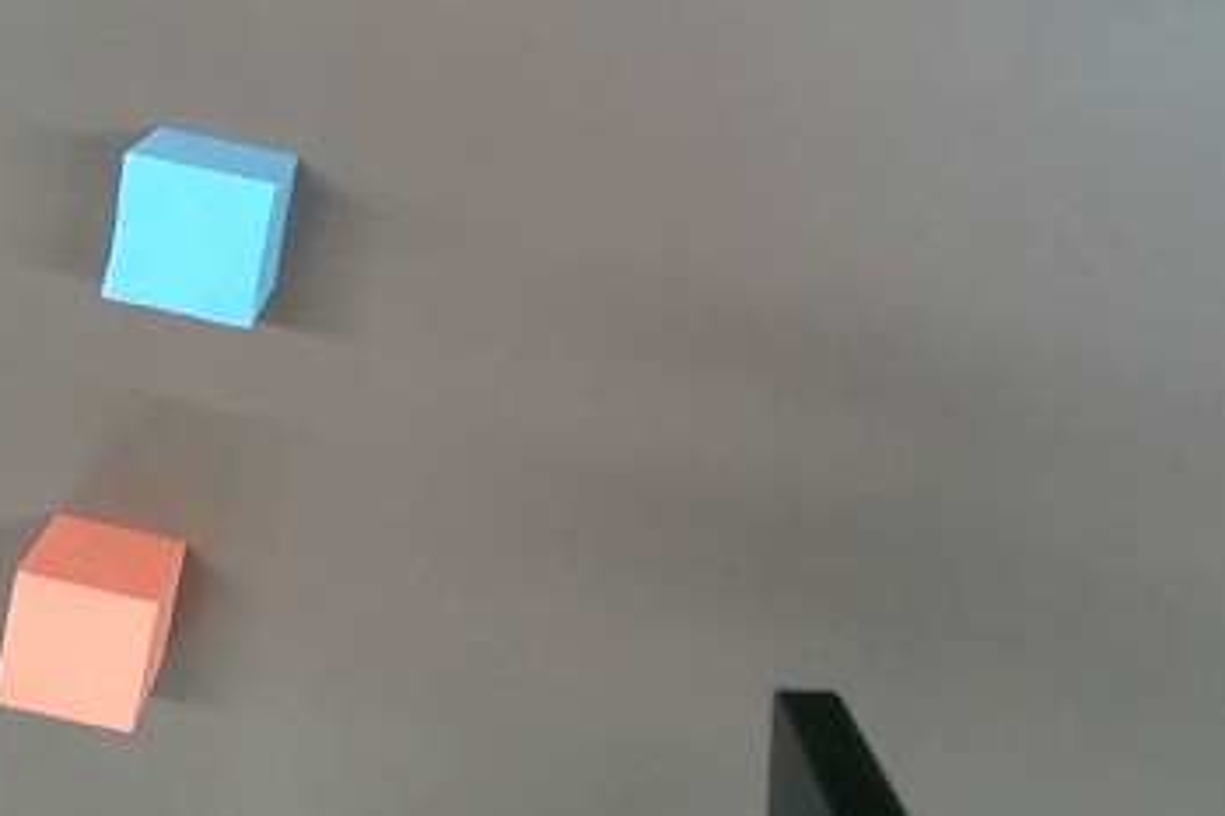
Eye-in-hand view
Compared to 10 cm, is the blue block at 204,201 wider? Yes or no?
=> no
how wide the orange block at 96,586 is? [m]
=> I'd say 0.065 m.
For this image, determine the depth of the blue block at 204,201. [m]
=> The depth is 0.517 m.
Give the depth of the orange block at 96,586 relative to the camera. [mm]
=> Close to 567 mm.
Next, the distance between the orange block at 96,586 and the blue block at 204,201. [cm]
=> Just about 17.7 cm.
